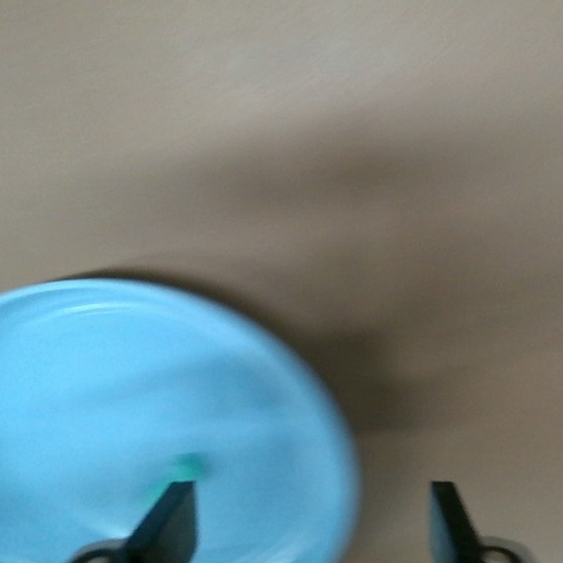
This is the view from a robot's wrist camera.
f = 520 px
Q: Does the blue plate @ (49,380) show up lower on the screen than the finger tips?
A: No.
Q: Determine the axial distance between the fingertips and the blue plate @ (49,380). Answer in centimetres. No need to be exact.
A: 7 cm.
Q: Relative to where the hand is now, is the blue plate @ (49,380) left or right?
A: Left.
